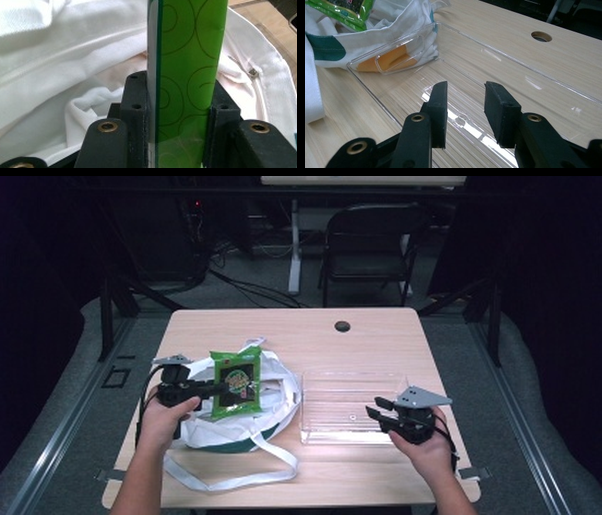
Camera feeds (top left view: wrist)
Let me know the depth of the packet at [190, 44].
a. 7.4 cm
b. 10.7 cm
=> a.
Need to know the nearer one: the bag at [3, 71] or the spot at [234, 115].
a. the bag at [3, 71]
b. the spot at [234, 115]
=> b.
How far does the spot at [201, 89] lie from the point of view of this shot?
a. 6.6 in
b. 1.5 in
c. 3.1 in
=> c.
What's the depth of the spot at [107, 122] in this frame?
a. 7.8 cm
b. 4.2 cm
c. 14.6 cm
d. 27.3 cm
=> a.
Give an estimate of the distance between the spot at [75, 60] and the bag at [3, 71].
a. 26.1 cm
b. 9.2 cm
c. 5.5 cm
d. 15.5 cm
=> c.
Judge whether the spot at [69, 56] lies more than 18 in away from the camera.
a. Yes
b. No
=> b.
